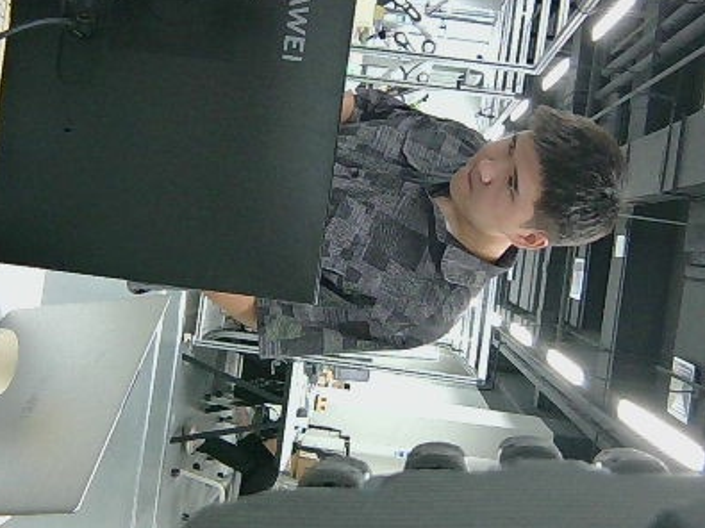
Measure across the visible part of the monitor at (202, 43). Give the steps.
Real size ≈ 30.8 cm
Endpoints: (14, 20), (345, 61)
Size in the image = √((345 - 14)² + (61 - 20)²) = 334 px
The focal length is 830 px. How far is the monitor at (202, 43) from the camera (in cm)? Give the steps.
Depth = focal length × real size / size in the image = 830 × 30.8 / 334 = 76.5 cm
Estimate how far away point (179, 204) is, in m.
0.764
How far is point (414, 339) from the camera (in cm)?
119.1
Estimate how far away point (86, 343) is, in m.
0.925
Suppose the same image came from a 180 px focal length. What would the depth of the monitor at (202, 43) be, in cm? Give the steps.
Depth = focal length × real size / size in the image = 180 × 30.8 / 334 = 16.6 cm
